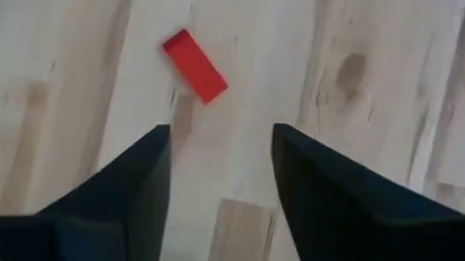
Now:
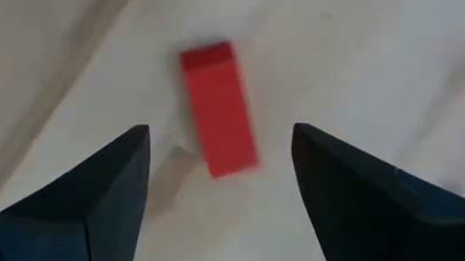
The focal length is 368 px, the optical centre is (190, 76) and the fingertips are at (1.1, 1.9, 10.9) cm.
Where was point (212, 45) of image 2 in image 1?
[177, 34]
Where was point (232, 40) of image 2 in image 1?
[186, 27]
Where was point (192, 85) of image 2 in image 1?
[174, 57]
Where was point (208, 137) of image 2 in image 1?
[194, 82]
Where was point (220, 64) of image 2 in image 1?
[184, 40]
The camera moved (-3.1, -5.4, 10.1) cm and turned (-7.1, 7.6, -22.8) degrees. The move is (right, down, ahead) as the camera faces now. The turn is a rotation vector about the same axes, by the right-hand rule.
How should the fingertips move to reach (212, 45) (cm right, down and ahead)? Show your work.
Same point in image 1: (177, 34)
Lens distortion: small
Corrected for the turn = (177, 34) rotated by (7.1, -7.6, 22.8) degrees = (155, -24)
Parallax in y = -24 - 45 = -69 px
Pixels from centre = -24 - 76 = -100 px
Depth = (focal length * move down - pixels from centre * move ahead) / parallax = (368 * (-5.4) - (-100) * 10.1) / (-69) = (-1987.2 - (-1010)) / (-69) = -977.2 / (-69) = 14.2 cm
Right of the camera = (x - centre x) * depth / focal length = (212 - 190) * 14.2 / 368 = 0.8 cm
Down from the camera = (y - centre y) * depth / focal length = (45 - 76) * 14.2 / 368 = -1.2 cm
Offset = (right, down, depth) - fingertips = (0.8, -1.2, 14.2) - (1.1, 1.9, 10.9) = (-0.3, -3.1, 3.3) cm
Between the fingers? no
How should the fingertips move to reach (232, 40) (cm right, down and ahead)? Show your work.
Same point in image 1: (186, 27)
Lens distortion: small
Corrected for the turn = (186, 27) rotated by (7.1, -7.6, 22.8) degrees = (167, -27)
Parallax in y = -27 - 40 = -67 px
Pixels from centre = -27 - 76 = -103 px
Depth = (focal length * move down - pixels from centre * move ahead) / parallax = (368 * (-5.4) - (-103) * 10.1) / (-67) = (-1987.2 - (-1040.3)) / (-67) = -946.9 / (-67) = 14.1 cm
Right of the camera = (x - centre x) * depth / focal length = (232 - 190) * 14.1 / 368 = 1.6 cm
Down from the camera = (y - centre y) * depth / focal length = (40 - 76) * 14.1 / 368 = -1.4 cm
Offset = (right, down, depth) - fingertips = (1.6, -1.4, 14.1) - (1.1, 1.9, 10.9) = (0.5, -3.3, 3.2) cm
Between the fingers? no
